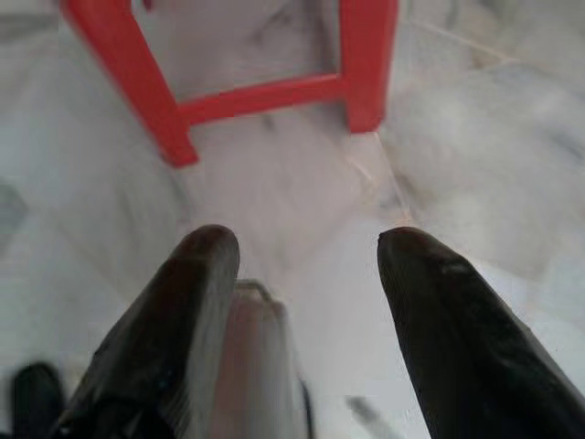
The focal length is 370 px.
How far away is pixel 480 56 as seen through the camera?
56.0cm

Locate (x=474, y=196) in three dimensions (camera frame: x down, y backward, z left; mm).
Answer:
(-30, -523, -263)

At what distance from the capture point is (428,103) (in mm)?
553

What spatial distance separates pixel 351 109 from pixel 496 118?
9.19 inches

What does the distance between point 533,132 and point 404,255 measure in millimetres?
575

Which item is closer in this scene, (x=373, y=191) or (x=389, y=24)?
(x=389, y=24)

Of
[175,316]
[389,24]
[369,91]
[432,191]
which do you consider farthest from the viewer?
[432,191]

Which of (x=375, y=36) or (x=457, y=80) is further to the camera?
(x=457, y=80)

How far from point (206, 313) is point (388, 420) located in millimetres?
488

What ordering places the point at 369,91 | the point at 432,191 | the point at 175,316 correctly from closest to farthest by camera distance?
the point at 175,316
the point at 369,91
the point at 432,191

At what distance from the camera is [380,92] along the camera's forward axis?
0.466m

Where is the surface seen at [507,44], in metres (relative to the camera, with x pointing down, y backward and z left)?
(-0.265, -0.561, -0.333)

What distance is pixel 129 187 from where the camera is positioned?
1.833 ft

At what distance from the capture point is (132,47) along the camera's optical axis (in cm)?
32.3

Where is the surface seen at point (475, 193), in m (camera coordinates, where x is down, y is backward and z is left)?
(-0.034, -0.524, -0.264)

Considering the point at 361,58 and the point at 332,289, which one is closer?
the point at 361,58

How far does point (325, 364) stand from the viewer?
486 mm

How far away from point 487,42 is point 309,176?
1.143 ft

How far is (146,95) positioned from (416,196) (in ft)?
1.227

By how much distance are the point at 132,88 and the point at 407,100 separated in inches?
15.24

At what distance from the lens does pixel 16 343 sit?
0.522 meters

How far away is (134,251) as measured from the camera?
0.538 m

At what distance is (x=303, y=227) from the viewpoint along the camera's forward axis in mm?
529
